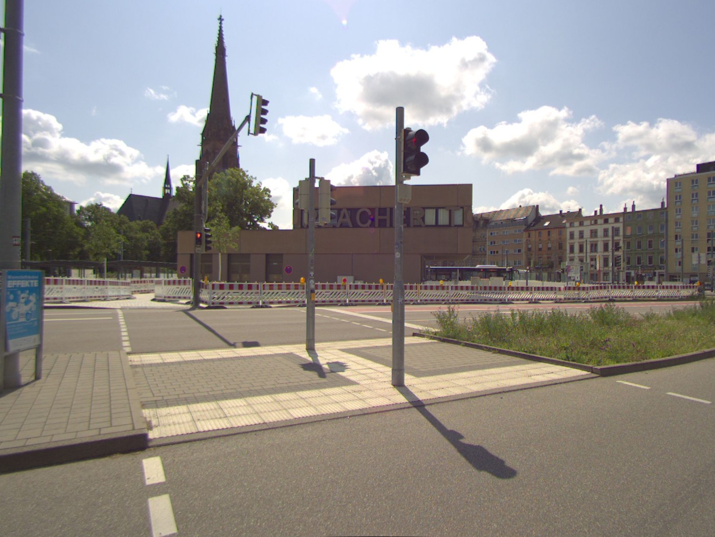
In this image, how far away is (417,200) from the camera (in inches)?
1211

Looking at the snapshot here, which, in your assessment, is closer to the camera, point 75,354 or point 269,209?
point 75,354

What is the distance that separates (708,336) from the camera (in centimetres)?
909

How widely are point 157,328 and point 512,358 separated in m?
8.06

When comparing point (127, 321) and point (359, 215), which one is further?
point (359, 215)

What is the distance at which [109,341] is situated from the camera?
887cm

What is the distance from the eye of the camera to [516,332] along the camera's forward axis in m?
9.39

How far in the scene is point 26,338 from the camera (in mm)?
5291

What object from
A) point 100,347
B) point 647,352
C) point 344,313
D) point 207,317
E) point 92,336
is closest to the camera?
point 647,352

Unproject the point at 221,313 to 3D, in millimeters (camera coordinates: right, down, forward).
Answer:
(-4435, 1390, 14643)

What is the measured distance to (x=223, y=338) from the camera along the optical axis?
9.51m

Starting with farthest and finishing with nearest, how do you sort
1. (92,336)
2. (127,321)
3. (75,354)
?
1. (127,321)
2. (92,336)
3. (75,354)

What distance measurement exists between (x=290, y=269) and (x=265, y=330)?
2141cm

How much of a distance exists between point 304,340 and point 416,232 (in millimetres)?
23361

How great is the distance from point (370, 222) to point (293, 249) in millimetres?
5914

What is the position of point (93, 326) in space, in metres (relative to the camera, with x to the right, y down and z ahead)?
(-6.43, 1.34, 11.05)

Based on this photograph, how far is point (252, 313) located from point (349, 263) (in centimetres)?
1718

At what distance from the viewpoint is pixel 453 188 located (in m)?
30.3

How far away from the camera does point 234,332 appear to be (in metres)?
10.3

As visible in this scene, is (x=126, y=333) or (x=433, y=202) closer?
(x=126, y=333)

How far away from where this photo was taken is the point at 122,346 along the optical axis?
8321 mm

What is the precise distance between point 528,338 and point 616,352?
5.08ft

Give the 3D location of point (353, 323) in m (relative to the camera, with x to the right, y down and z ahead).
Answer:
(-0.10, 1.47, 12.33)
